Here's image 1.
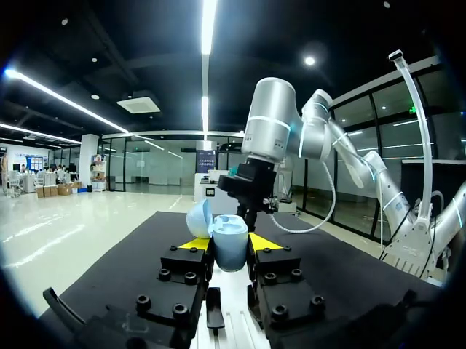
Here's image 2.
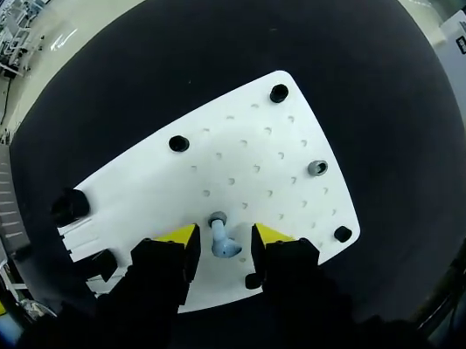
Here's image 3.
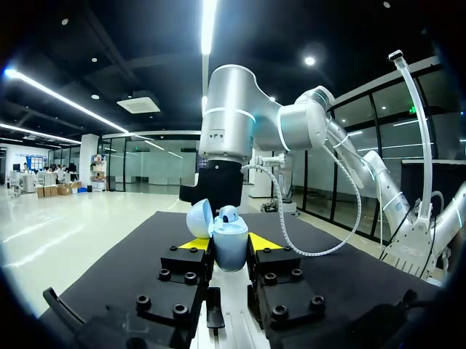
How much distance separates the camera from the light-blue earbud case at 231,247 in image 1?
Roughly 10.0 cm.

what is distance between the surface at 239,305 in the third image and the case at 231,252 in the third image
About 16.0 cm, straight-line.

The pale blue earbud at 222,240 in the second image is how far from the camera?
Roughly 10.3 cm.

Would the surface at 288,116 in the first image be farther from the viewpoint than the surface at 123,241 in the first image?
No

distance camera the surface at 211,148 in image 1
Roughly 461.4 cm from the viewpoint.

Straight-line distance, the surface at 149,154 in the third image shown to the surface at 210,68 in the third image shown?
I'd say 348.0 cm.

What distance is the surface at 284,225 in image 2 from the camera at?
It's roughly 13.3 cm from the lens.

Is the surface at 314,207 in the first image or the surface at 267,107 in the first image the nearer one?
That's the surface at 267,107 in the first image.

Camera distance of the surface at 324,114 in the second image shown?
Around 13.2 cm.

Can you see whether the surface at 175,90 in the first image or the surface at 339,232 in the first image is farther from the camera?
I'd go with the surface at 175,90 in the first image.

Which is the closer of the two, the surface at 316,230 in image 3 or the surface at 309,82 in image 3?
That's the surface at 316,230 in image 3.

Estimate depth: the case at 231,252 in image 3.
10.0 cm.

